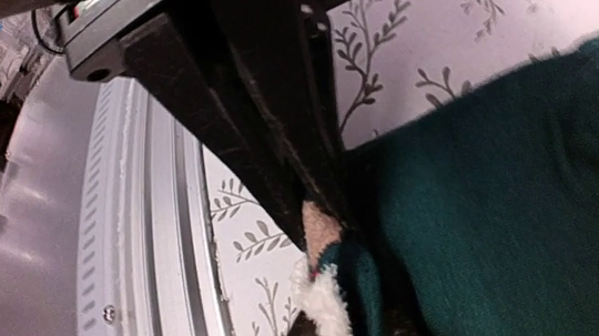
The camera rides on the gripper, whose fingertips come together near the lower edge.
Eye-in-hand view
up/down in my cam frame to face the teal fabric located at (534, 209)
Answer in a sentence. That's a move up.
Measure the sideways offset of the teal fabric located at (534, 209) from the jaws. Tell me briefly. Roughly 0.043 meters right for the teal fabric located at (534, 209).
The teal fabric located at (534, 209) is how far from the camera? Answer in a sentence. It's about 0.080 meters away.
